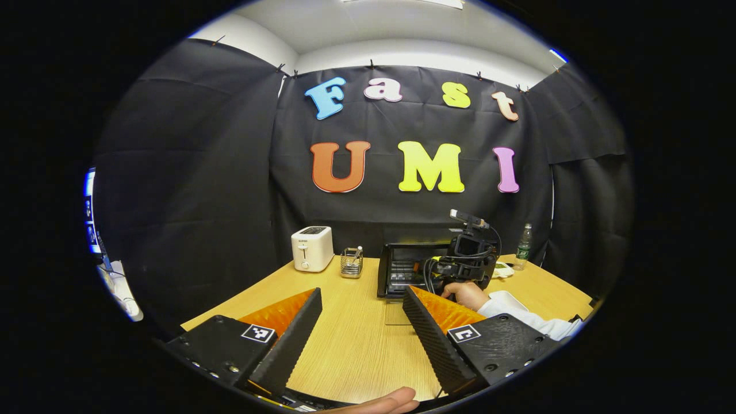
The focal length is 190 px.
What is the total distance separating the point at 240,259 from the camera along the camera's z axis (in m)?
0.675

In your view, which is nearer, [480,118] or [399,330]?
[399,330]

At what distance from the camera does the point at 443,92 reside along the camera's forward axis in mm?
809

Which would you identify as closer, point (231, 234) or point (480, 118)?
point (231, 234)

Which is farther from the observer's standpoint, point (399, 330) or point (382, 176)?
point (382, 176)

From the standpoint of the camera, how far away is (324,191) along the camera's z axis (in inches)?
33.98

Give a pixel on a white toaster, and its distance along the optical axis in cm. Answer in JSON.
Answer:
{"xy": [312, 248], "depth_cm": 58.0}

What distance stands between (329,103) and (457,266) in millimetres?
1060

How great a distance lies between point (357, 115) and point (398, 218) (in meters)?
0.654

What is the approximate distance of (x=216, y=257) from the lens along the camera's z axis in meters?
0.560

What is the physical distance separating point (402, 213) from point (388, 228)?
0.102m

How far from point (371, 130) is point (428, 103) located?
1.294 feet

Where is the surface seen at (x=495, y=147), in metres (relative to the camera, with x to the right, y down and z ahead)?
(0.713, -0.390, 0.756)

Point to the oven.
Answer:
(402, 270)

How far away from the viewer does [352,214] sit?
84.7cm

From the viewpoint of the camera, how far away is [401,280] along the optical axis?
0.471 metres

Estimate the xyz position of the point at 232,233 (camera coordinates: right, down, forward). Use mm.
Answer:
(-574, 111, 642)

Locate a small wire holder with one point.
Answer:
(351, 262)

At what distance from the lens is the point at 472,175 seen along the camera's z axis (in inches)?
31.31

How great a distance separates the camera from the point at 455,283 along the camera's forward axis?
0.315 metres

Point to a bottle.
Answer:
(523, 246)
